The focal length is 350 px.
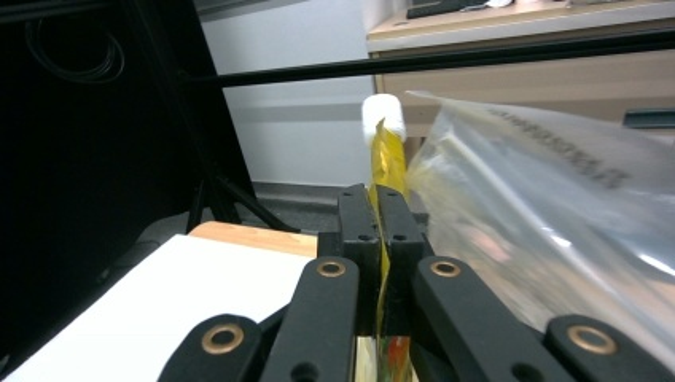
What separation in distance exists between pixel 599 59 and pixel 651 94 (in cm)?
19.1

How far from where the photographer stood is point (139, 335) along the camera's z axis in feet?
1.34

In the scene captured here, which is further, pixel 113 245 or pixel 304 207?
pixel 304 207

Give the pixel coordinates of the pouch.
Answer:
(387, 163)

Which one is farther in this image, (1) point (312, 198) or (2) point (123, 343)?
(1) point (312, 198)

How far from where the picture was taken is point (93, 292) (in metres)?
1.40

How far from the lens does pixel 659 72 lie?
3.300ft

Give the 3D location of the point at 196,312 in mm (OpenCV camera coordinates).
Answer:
(-170, 149, 420)

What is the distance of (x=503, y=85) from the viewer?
46.62 inches

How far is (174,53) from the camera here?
1.24 metres

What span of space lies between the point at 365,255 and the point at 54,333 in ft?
5.48

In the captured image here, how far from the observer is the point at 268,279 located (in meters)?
0.45

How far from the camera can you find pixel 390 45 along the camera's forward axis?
1230 millimetres

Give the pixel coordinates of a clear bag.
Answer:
(540, 207)

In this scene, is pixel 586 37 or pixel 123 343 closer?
pixel 123 343

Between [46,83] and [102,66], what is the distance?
6.93 inches

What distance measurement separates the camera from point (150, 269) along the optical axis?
0.51m

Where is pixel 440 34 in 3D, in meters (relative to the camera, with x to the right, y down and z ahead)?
(0.344, -0.520, 1.144)

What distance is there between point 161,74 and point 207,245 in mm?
939
